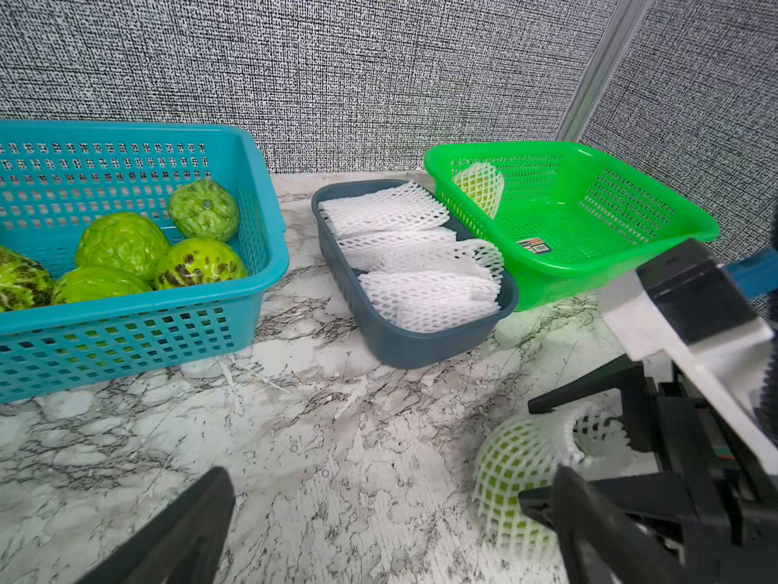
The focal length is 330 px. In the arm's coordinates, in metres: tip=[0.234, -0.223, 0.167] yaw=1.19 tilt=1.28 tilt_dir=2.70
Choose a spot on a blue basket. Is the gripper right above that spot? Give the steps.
Blue basket: pixel (41, 177)
Where the gripper would land: (338, 577)
Offset right in the picture ≈ -0.328 m
Offset up in the picture ≈ 0.279 m
Picture right, in the arm's axes = (cos(yaw), sin(yaw)) = (cos(1.19), sin(1.19)) = (0.372, 0.928)
Picture up, in the arm's axes = (-sin(yaw), cos(yaw)) = (-0.928, 0.372)
Move = offset right × picture right + offset up × picture up = -0.328 × (0.372, 0.928) + 0.279 × (-0.928, 0.372) = (-0.381, -0.201) m
Goal = tip + move = (0.234, -0.223) + (-0.381, -0.201) = (-0.147, -0.424) m
Distance to move = √((-0.381)² + (-0.201)²) = 0.431 m
Lined up (within 0.02 m)? 0.431 ≥ 0.02, so no
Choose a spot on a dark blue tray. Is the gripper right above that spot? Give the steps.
Dark blue tray: pixel (404, 349)
Where the gripper would land: (338, 577)
Offset right in the picture ≈ 0.040 m
Offset up in the picture ≈ 0.139 m
Picture right, in the arm's axes = (cos(yaw), sin(yaw)) = (cos(1.19), sin(1.19)) = (0.372, 0.928)
Picture up, in the arm's axes = (-sin(yaw), cos(yaw)) = (-0.928, 0.372)
Move = offset right × picture right + offset up × picture up = 0.040 × (0.372, 0.928) + 0.139 × (-0.928, 0.372) = (-0.114, 0.089) m
Goal = tip + move = (0.234, -0.223) + (-0.114, 0.089) = (0.120, -0.134) m
Distance to move = √((-0.114)² + 0.089²) = 0.145 m
Lined up (within 0.02 m)? 0.145 ≥ 0.02, so no
